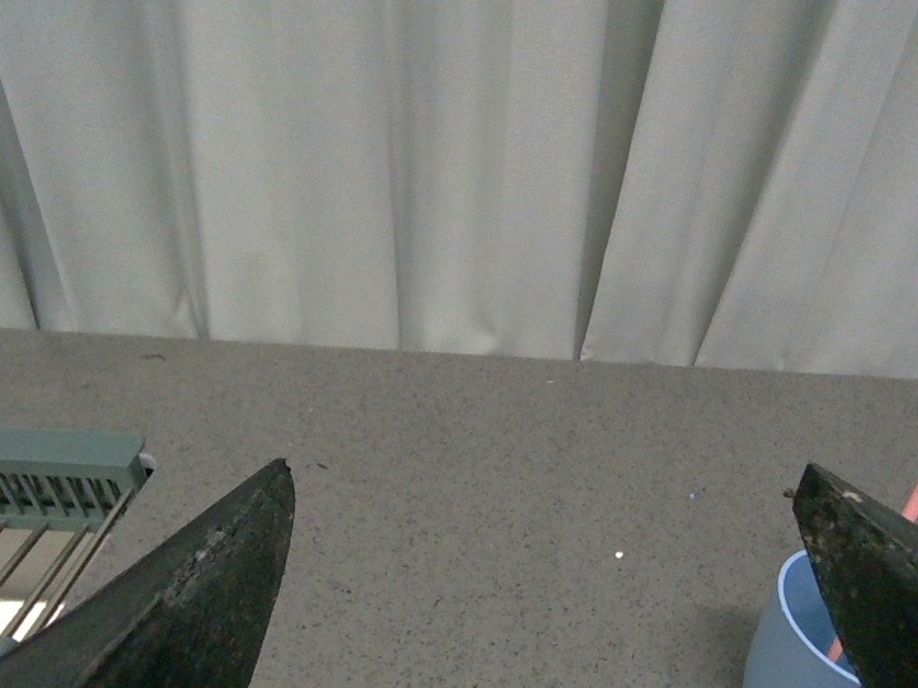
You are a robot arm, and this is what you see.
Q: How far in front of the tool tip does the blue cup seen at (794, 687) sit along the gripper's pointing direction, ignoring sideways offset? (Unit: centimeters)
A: 9.6
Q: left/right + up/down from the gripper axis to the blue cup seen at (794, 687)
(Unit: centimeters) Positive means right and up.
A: (14.1, -20.6)
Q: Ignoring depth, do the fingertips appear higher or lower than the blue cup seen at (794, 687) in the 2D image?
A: higher
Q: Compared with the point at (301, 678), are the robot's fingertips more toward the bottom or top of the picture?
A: top
